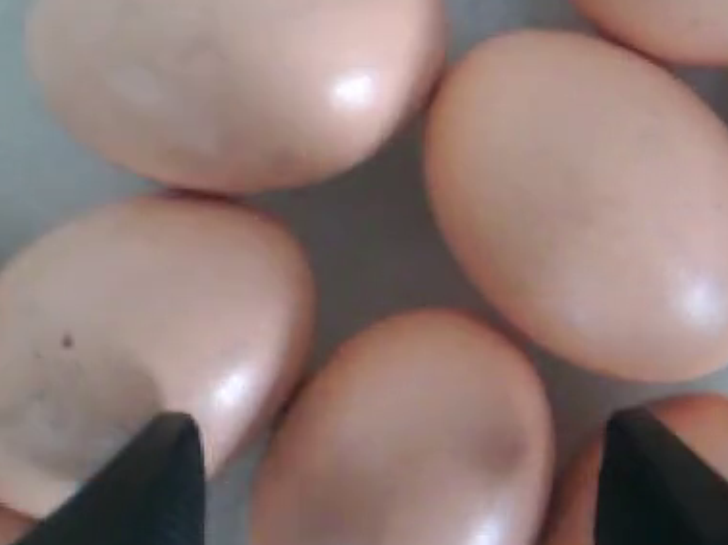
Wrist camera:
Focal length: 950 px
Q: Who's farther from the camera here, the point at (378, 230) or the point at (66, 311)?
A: the point at (378, 230)
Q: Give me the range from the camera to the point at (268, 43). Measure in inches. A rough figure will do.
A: approx. 5 inches
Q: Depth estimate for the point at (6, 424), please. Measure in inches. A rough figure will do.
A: approx. 5 inches
